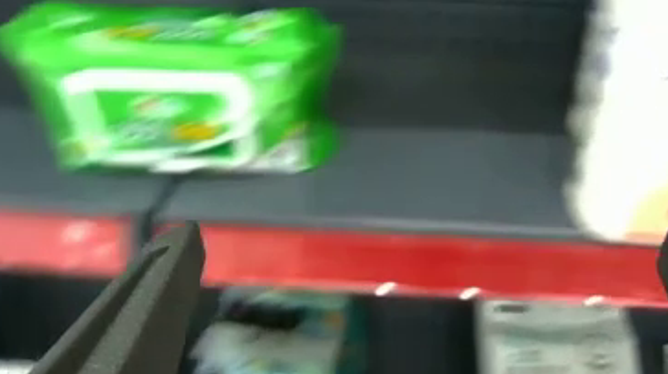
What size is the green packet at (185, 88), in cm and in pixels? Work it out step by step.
Physical size ~ 19.2 cm
Edge pixels: (26, 83), (323, 94)
Apparent size = sqrt((323 - 26)**2 + (94 - 83)**2) = 297 px
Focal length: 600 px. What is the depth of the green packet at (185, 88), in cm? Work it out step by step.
Distance = focal length * physical size / apparent size = 600 * 19.2 / 297 = 38.8 cm
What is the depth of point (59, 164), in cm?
44.1
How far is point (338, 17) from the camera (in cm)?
58.2
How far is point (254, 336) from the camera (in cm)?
57.8
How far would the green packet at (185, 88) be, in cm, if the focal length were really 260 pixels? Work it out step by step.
Distance = focal length * physical size / apparent size = 260 * 19.2 / 297 = 16.8 cm
